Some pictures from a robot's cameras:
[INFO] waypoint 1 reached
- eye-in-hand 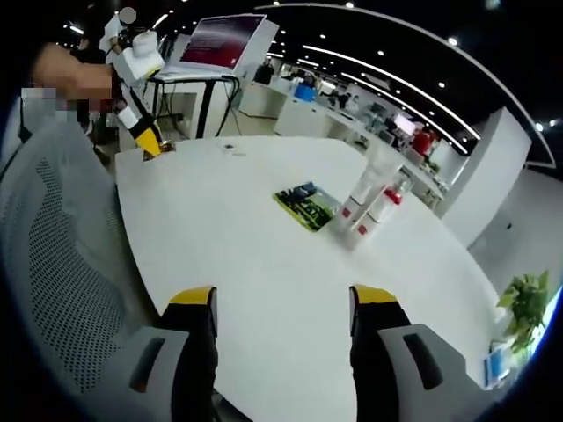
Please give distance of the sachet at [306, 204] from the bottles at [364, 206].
0.13 meters

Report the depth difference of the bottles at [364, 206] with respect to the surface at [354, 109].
-4.35 meters

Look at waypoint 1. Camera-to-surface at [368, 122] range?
4.38 meters

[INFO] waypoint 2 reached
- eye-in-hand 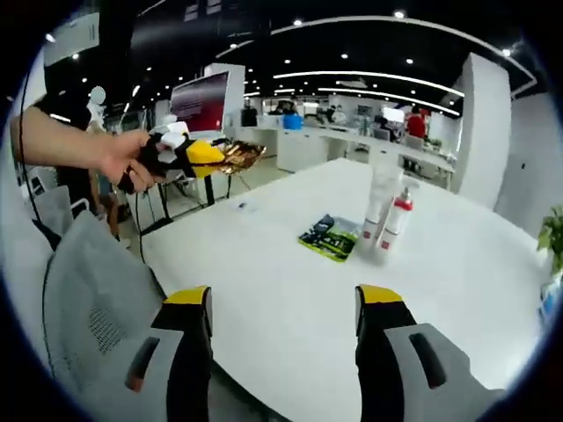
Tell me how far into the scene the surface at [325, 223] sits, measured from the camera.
0.47 meters

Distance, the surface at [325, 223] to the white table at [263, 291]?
0.25 meters

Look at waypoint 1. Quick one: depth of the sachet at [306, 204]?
0.40 meters

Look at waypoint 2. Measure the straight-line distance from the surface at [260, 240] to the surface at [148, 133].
0.31 meters

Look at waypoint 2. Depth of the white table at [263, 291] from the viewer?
0.28 meters

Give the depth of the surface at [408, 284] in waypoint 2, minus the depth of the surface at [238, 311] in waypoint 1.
0.09 meters

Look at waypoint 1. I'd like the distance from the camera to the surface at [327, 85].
4.59 meters

